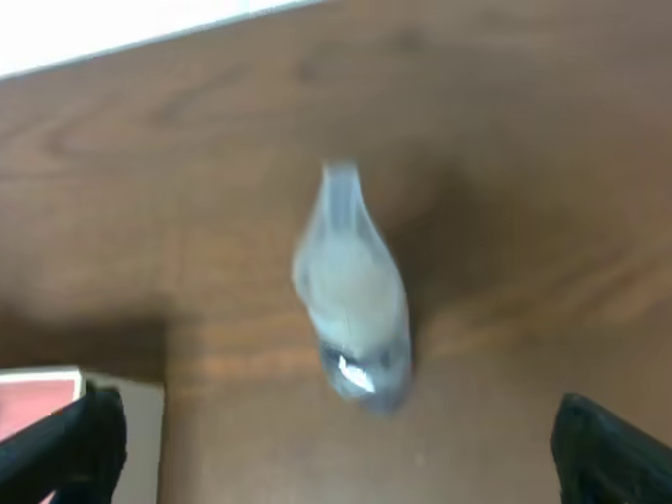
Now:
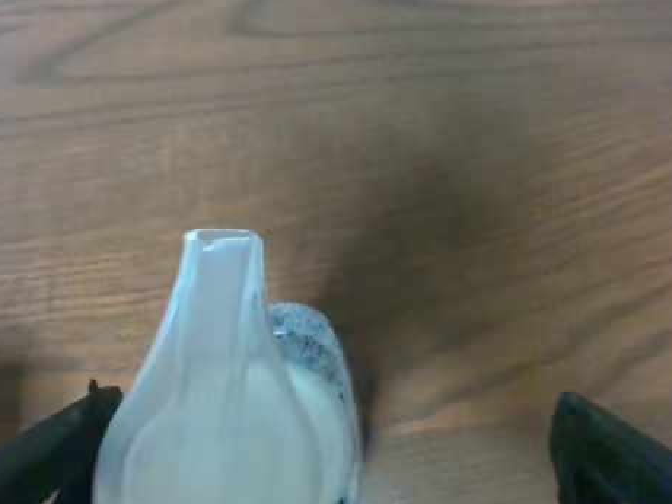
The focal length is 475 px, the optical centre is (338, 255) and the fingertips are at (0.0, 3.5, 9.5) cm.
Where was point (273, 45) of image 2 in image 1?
[330, 84]
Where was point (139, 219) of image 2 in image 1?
[245, 213]
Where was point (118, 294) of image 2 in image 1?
[234, 267]
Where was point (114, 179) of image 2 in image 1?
[224, 186]
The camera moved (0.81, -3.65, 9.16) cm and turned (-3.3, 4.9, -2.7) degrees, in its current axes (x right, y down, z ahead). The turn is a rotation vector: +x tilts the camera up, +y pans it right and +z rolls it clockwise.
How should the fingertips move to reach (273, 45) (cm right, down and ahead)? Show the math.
Same point in image 1: (330, 84)
Lens distortion: small
Without the rotation = (330, 84) rotated by (3.3, -4.9, 2.7) degrees = (298, 50)
Parallax in x = 298 - 273 = 25 px
Pixels from centre = 298 - 338 = -40 px
Depth = (focal length · move right - pixels from centre · move ahead) / parallax = (475 · 0.81 - (-40) · 9.16) / 25 = (384.75 - (-366.4)) / 25 = 751.15 / 25 = 30.0 cm
Right of the camera = (x - centre x) · depth / focal length = (273 - 338) · 30.0 / 475 = -4.1 cm
Down from the camera = (y - centre y) · depth / focal length = (45 - 255) · 30.0 / 475 = -13.3 cm
Offset = (right, down, depth) - fingertips = (-4.1, -13.3, 30.0) - (0.0, 3.5, 9.5) = (-4.1, -16.8, 20.5) cm
Between the fingers? no
